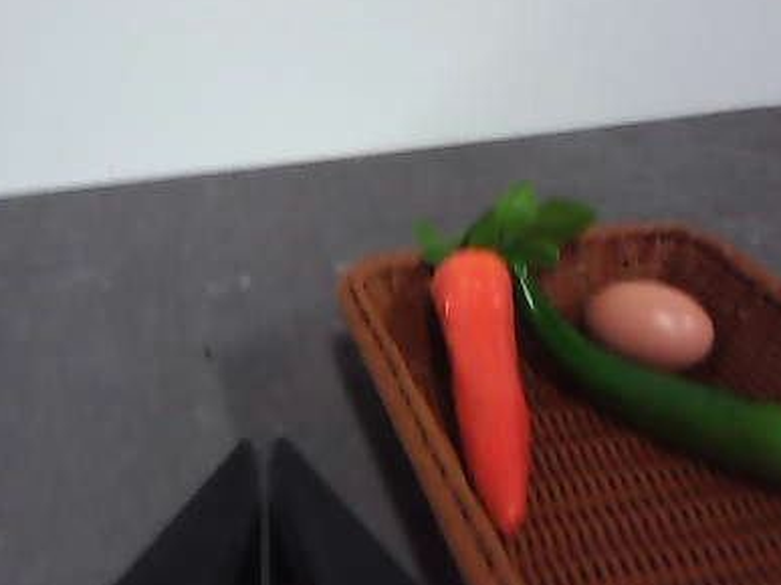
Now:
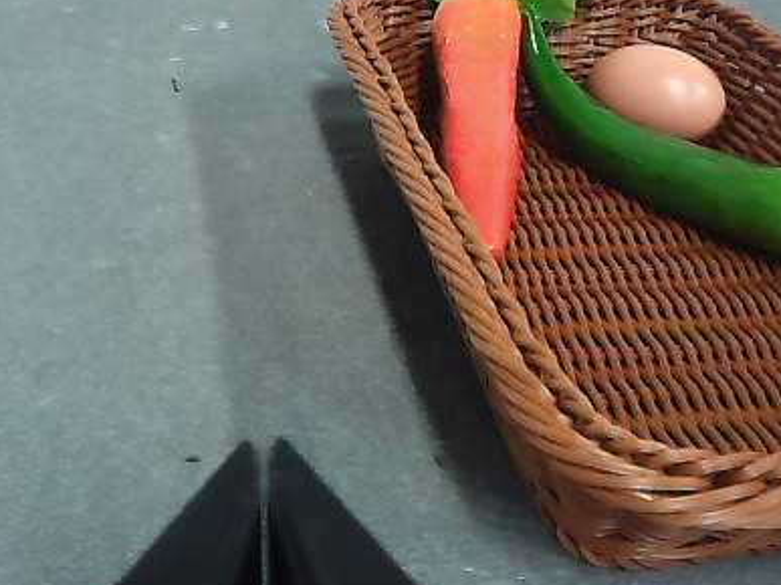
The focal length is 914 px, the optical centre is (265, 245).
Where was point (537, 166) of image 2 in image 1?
[550, 408]
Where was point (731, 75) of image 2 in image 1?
[715, 301]
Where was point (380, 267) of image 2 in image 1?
[413, 533]
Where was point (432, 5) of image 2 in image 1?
[429, 269]
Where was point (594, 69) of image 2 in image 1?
[588, 306]
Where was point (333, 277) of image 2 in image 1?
hidden
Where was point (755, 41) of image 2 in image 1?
[731, 270]
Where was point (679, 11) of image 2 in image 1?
[657, 243]
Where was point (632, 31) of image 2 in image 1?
[618, 265]
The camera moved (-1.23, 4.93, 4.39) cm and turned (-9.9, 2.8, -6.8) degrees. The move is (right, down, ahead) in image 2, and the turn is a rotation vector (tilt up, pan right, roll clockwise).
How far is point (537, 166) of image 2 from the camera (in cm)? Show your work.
In image 1: (550, 408)
Lens distortion: small
Without the rotation = (550, 408) rotated by (9.9, -2.8, 6.8) degrees = (486, 276)
Parallax in y = 276 - 166 = 110 px
Pixels from centre = 276 - 245 = 31 px
Depth = (focal length * move down - pixels from centre * move ahead) / parallax = (914 * 4.93 - 31 * 4.39) / 110 = (4506.02 - 136.09) / 110 = 4369.93 / 110 = 39.7 cm
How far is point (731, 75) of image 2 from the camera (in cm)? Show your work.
In image 1: (715, 301)
Lens distortion: small
Without the rotation = (715, 301) rotated by (9.9, -2.8, 6.8) degrees = (660, 193)
Parallax in y = 193 - 75 = 118 px
Pixels from centre = 193 - 245 = -52 px
Depth = (focal length * move down - pixels from centre * move ahead) / parallax = (914 * 4.93 - (-52) * 4.39) / 118 = (4506.02 - (-228.28)) / 118 = 4734.3 / 118 = 40.1 cm
